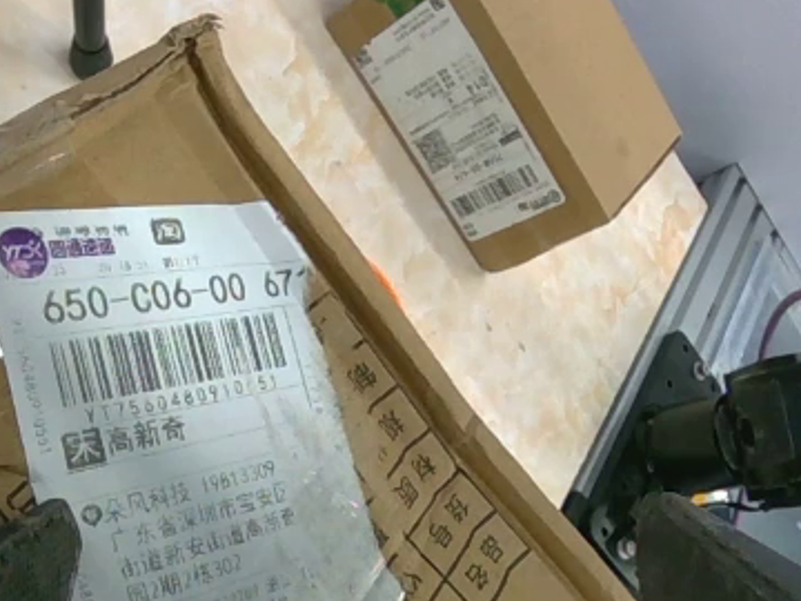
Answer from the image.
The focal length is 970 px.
Given the box @ <483, 38> and the white shipping label @ <423, 65>, the object that is smaller in reality is the white shipping label.
The box @ <483, 38> reaches the white shipping label @ <423, 65> after moving, by the camera's directions, 3cm to the left, 0cm down and 3cm forward.
